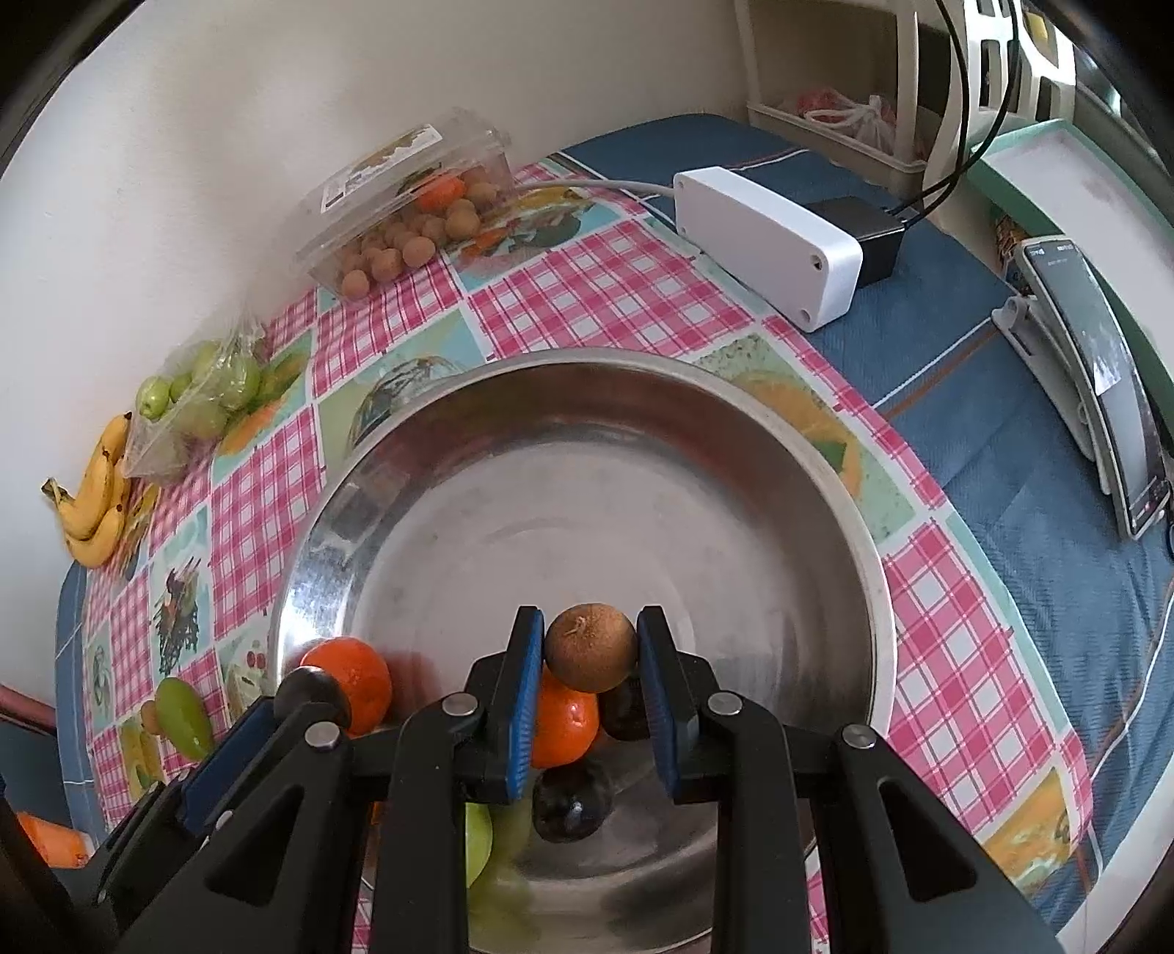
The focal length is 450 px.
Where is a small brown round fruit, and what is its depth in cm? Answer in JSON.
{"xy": [590, 647], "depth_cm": 10.9}
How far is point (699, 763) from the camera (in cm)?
6.7
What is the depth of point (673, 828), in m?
0.120
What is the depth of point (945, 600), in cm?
12.4
